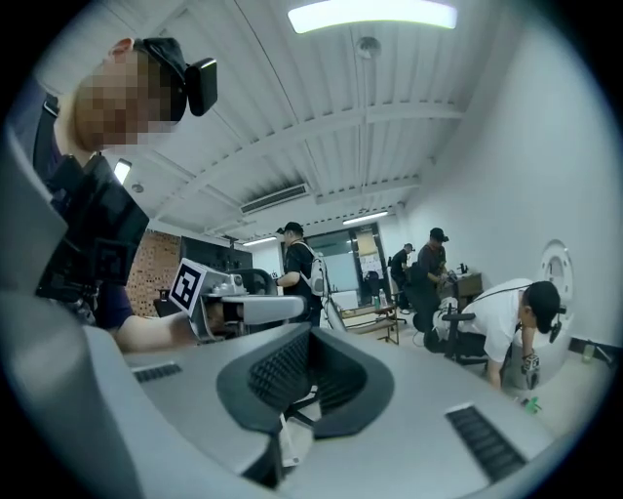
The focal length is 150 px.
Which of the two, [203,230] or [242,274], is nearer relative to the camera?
[242,274]

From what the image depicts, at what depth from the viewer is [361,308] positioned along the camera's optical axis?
1.800 meters

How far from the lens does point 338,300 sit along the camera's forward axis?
166.14 inches

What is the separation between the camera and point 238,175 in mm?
2215

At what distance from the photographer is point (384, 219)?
4311 mm

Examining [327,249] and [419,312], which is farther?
[327,249]

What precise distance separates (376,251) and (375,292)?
2146 mm

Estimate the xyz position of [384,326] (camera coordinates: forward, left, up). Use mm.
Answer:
(1552, -881, -928)

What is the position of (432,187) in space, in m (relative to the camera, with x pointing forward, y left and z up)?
(2.355, -2.450, 1.234)

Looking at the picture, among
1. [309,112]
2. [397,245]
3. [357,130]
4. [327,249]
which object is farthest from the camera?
[327,249]

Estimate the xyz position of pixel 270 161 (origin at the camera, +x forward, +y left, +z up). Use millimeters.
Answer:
(2078, 648, 1396)

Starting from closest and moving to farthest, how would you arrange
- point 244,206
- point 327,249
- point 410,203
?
1. point 244,206
2. point 410,203
3. point 327,249

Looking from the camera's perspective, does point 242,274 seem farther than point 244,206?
No

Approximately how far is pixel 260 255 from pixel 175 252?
2.509m

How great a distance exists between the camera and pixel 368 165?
242.4 cm

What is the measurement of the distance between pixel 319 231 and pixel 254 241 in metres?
2.176

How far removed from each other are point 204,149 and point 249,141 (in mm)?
668

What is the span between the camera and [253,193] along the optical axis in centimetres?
282.8

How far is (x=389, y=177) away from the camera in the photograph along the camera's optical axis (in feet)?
9.204

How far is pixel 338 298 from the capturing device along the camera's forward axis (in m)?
4.238

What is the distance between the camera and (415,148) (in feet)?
6.428

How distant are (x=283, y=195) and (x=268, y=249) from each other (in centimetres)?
248.4

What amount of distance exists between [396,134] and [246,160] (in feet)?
7.324
